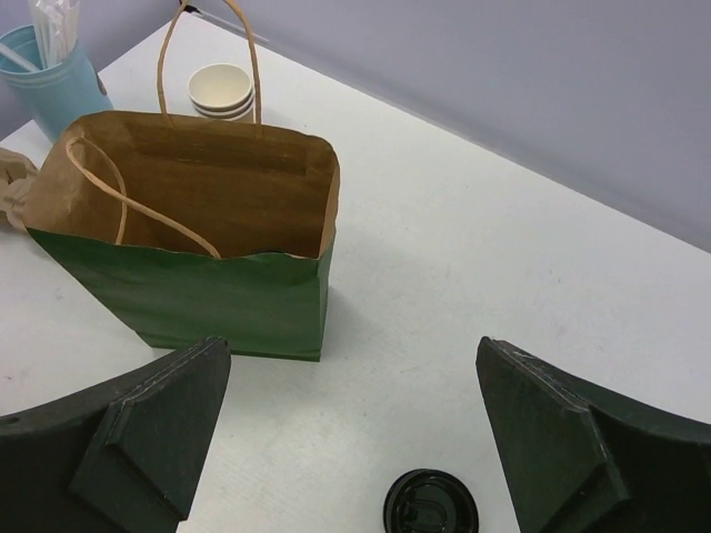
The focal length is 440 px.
Q: What is the forward (approach-axis) distance from the jaw tips to the green bag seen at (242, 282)? Round it. Don't use digits.
A: five inches
Q: Estimate how far from the lens the round black lid is. Round it. Don't use digits.
A: eighteen inches
Q: lateral delta fingertips to the round black lid
Round it. Don't use digits.
A: right by three inches
Q: What side-to-side motion aligns the claw with the green bag? Round it. Don't use digits.
A: left by three inches
